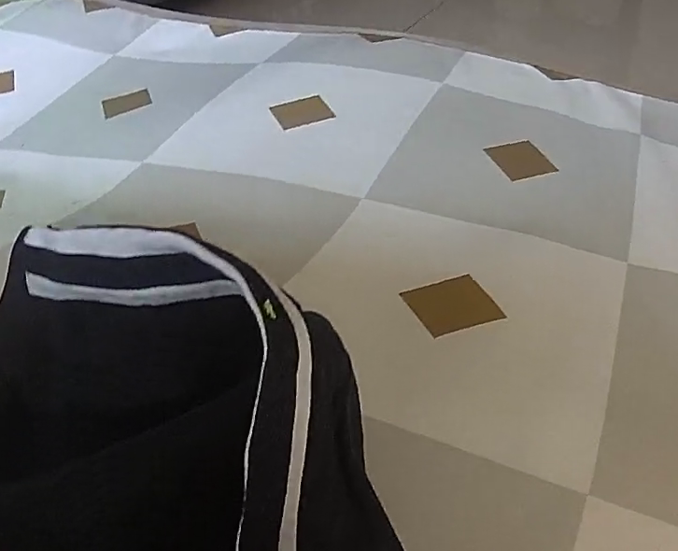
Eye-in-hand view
[INFO] the point at (213, 234) distance to camera: 0.400 meters
[INFO] the point at (642, 192) depth value: 0.446 meters
[INFO] the point at (440, 196) depth: 0.436 meters
[INFO] the point at (449, 104) distance from lens: 0.537 meters
[INFO] the point at (330, 91) z-depth: 0.554 meters
[INFO] the point at (642, 373) depth: 0.302 meters
